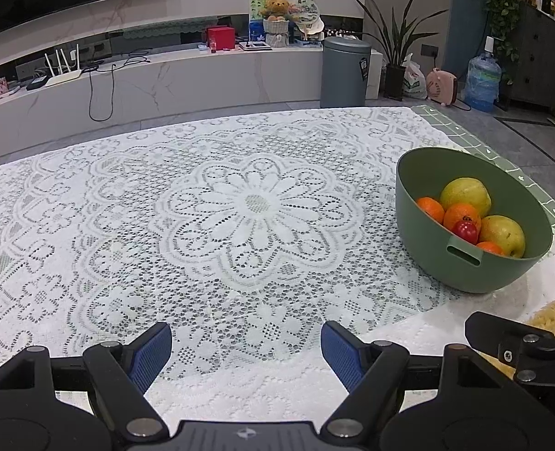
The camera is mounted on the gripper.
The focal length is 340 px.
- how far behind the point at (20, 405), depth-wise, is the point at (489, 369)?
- Around 0.026 meters
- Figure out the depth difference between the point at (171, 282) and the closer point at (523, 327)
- Around 0.209 meters
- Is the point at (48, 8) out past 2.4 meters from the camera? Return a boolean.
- False
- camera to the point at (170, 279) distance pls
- Around 0.324 meters
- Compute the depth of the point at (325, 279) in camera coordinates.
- Around 0.334 meters
